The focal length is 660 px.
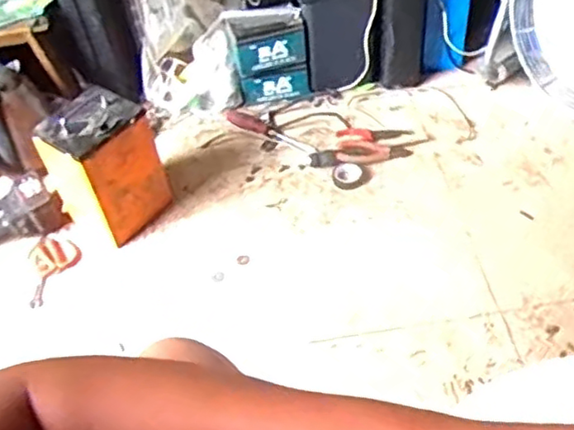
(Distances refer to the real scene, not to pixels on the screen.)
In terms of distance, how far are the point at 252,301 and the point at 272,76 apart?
539 millimetres

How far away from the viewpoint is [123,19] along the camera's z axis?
1.478 metres

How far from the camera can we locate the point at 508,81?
149.2 cm

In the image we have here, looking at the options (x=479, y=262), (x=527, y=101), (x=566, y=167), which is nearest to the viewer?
(x=479, y=262)

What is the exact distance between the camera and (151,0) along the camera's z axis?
1.356m

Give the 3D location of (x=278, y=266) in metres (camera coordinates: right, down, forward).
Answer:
(-0.015, 0.092, 1.188)

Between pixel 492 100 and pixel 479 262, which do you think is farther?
pixel 492 100

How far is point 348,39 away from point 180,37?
14.28 inches

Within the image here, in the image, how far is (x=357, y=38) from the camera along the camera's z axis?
1.420 m

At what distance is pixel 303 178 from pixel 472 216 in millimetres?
338

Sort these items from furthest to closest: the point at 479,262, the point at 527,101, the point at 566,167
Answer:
the point at 527,101
the point at 566,167
the point at 479,262

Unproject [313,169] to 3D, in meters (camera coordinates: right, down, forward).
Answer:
(0.054, -0.092, 1.340)

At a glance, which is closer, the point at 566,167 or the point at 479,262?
the point at 479,262

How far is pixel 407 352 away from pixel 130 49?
3.212 feet

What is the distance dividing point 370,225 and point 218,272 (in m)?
0.301

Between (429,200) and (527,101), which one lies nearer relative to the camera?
(429,200)

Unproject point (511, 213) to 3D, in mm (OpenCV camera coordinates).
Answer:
(424, -3, 1239)

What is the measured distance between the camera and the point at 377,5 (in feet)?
4.455

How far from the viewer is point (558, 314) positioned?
1.081 meters

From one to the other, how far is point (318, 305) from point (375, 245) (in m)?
0.169

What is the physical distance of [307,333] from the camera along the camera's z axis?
1104 millimetres

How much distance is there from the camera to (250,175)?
1.353 meters

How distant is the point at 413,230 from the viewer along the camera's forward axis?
48.61 inches
